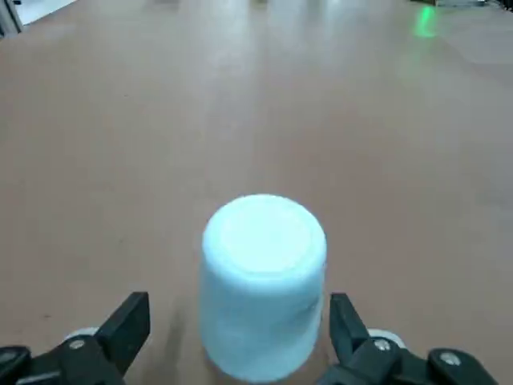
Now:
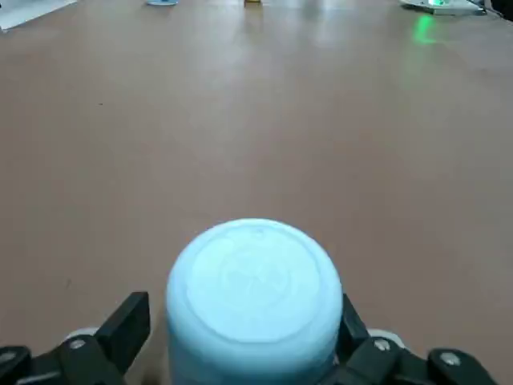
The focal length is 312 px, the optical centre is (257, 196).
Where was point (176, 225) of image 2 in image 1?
[194, 204]
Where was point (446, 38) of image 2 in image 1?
[447, 30]
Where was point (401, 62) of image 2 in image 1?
[402, 55]
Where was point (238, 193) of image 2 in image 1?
[248, 177]
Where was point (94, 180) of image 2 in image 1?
[118, 166]
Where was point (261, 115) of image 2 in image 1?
[268, 106]
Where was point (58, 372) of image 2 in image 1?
on the gripper
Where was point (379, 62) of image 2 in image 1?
[380, 55]
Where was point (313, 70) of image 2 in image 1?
[317, 63]
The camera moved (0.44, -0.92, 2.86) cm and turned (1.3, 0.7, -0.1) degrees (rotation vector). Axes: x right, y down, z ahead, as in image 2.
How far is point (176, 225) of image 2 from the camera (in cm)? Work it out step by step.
Match in image 1: (194, 204)
Lens distortion: small
Without the rotation = (194, 204) rotated by (-1.3, -0.7, 0.1) degrees = (190, 211)
Shift in x = 190 - 176 = 14 px
Pixels from centre = 190 - 257 = -67 px
Depth = (focal length * move right - pixels from centre * move ahead) / shift = (312 * 0.44 - (-67) * 2.86) / 14 = (137.28 - (-191.62)) / 14 = 328.9 / 14 = 23.5 cm
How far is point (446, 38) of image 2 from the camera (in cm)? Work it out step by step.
Match in image 1: (447, 30)
Lens distortion: small
Without the rotation = (447, 30) rotated by (-1.3, -0.7, 0.1) degrees = (440, 40)
Shift in x = 440 - 446 = -6 px, too small to triangulate
Depth by eye: about 66.3 cm
